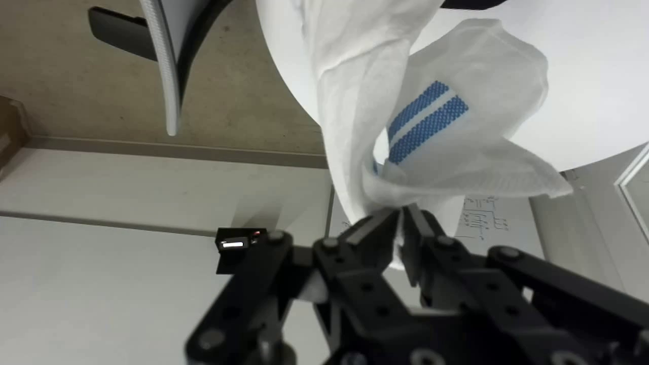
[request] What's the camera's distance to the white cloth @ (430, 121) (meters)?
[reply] 0.19
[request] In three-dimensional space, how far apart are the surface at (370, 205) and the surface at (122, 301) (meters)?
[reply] 1.56
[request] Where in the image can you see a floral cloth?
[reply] not in frame
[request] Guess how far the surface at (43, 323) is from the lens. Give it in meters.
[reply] 1.38
